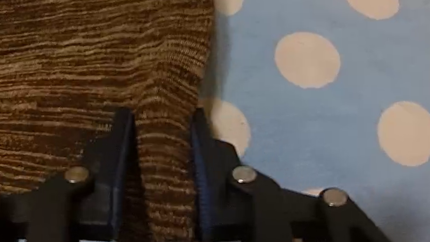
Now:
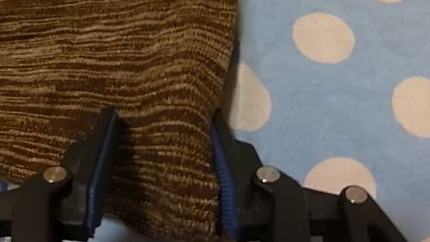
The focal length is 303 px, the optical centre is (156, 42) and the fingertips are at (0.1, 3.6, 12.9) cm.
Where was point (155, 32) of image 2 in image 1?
[135, 46]
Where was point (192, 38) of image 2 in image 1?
[166, 49]
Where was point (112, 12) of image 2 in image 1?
[90, 24]
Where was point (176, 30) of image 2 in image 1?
[155, 45]
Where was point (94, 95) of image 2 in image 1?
[76, 111]
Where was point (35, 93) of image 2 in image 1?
[17, 109]
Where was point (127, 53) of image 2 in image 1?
[107, 67]
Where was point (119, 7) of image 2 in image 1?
[97, 18]
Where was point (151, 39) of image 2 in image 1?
[131, 53]
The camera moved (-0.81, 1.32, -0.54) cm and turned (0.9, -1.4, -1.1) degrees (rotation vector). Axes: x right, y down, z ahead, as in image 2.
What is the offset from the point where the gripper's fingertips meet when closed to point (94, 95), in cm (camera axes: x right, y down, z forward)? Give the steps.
In image 1: (76, 111)
Lens distortion: too large to triangulate
Depth ≈ 13.6 cm
Right of the camera = (x - centre x) × depth / focal length = (94 - 156) × 13.6 / 303 = -2.8 cm
Down from the camera = (y - centre y) × depth / focal length = (95 - 42) × 13.6 / 303 = 2.4 cm
Offset = (right, down, depth) - fingertips = (-2.8, 2.4, 13.6) - (0.1, 3.6, 12.9) = (-2.9, -1.2, 0.7) cm
Is that point where the fingertips would close? maybe
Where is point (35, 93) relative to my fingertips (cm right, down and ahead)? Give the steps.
In image 1: (17, 109)
Lens distortion: too large to triangulate
Depth ≈ 14.7 cm
Right of the camera ≈ -6.3 cm
Down from the camera ≈ 2.6 cm
Offset = (right, down, depth) - fingertips = (-6.3, 2.6, 14.7) - (0.1, 3.6, 12.9) = (-6.4, -1.0, 1.8) cm
Is that point where the fingertips would close? no
